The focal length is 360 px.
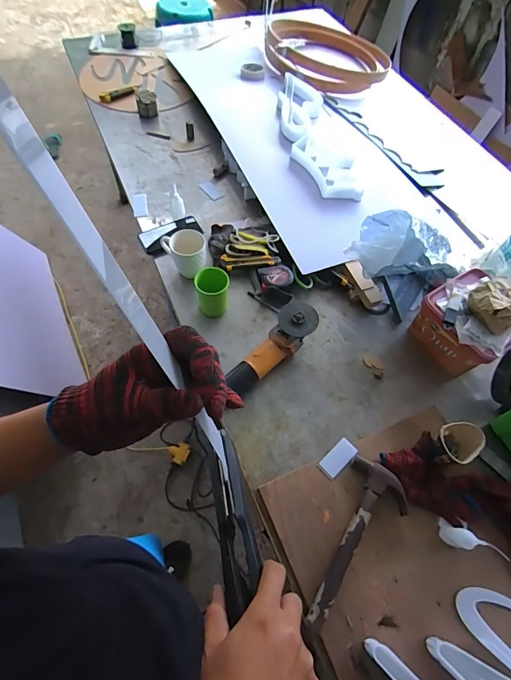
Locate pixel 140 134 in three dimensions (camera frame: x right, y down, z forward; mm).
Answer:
(-374, -666, 1164)

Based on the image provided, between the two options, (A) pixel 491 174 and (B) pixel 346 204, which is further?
(A) pixel 491 174

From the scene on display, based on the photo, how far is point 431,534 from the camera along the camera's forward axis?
650 millimetres

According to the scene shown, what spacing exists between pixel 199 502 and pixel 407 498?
0.90 m

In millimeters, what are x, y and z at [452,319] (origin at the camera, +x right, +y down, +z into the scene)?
(409, -43, 746)

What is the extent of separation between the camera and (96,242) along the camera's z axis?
0.721 feet

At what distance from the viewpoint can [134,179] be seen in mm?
1094

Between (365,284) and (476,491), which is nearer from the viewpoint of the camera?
(476,491)

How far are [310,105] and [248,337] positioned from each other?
2.862 feet

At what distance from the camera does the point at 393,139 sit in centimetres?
127.9

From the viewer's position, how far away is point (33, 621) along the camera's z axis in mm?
261

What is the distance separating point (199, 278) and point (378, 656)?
737 mm

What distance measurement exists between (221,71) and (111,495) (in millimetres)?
1625

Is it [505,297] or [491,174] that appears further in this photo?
[491,174]

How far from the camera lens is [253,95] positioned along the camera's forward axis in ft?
4.17

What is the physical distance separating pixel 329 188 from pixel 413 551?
0.90 meters

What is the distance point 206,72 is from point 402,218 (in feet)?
3.47

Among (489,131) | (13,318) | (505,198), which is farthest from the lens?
(489,131)

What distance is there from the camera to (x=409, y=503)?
2.182ft

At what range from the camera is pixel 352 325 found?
894 millimetres

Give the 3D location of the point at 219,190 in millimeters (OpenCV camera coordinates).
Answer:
(-110, -448, 1079)

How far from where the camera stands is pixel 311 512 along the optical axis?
2.174ft

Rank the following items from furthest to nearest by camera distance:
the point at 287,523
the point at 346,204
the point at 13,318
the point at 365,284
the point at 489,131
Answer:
the point at 489,131 → the point at 13,318 → the point at 346,204 → the point at 365,284 → the point at 287,523
